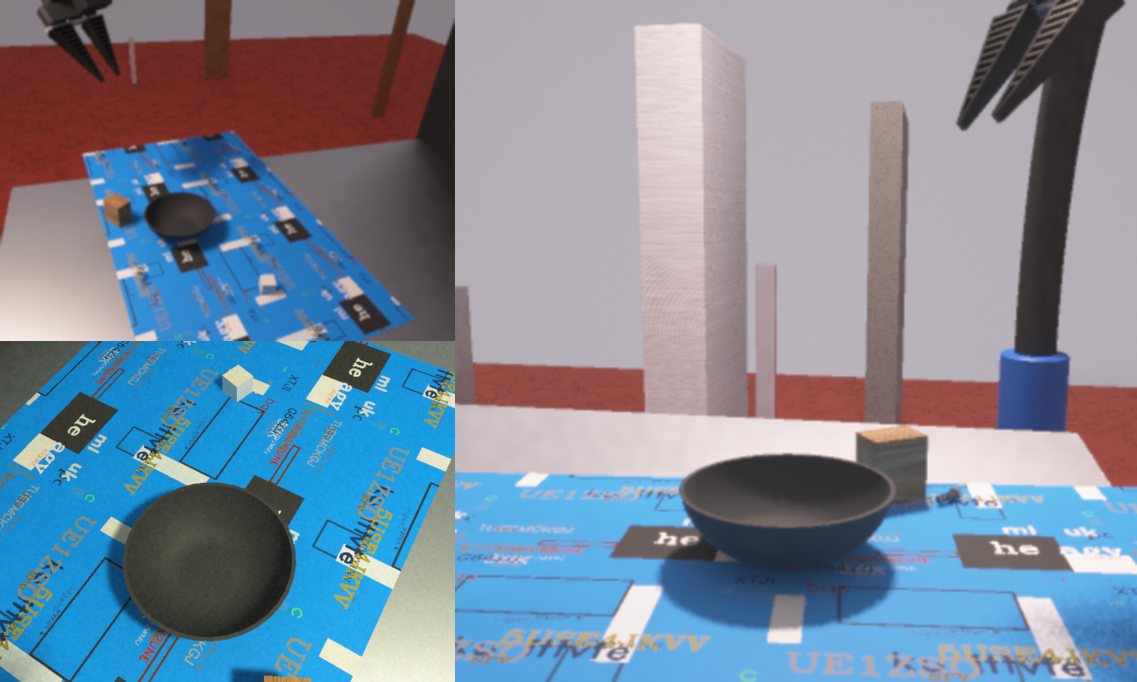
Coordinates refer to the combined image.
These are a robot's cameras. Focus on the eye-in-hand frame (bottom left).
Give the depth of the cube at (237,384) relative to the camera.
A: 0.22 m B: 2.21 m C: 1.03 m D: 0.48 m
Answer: D: 0.48 m
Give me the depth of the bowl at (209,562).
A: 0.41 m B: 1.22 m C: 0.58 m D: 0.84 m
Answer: A: 0.41 m
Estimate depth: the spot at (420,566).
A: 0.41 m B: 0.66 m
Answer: A: 0.41 m
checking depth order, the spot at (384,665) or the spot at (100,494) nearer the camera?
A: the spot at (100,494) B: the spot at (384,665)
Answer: B: the spot at (384,665)
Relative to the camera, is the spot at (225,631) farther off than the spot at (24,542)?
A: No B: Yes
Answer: A: No
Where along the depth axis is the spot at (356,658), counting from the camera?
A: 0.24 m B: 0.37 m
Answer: B: 0.37 m
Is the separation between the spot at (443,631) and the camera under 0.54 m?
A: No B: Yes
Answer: B: Yes
